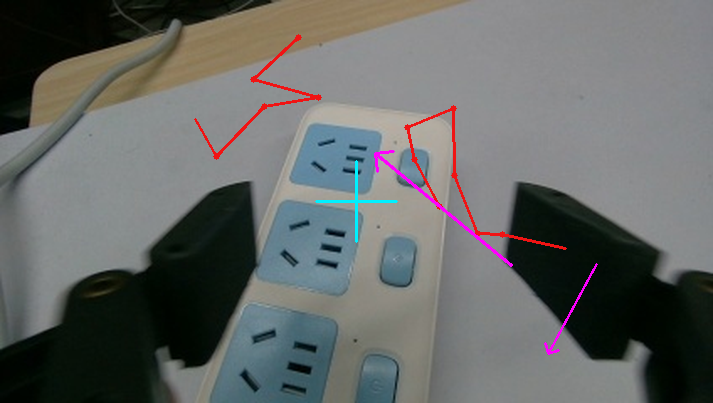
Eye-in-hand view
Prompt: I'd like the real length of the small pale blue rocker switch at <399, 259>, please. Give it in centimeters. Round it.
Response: about 2 cm

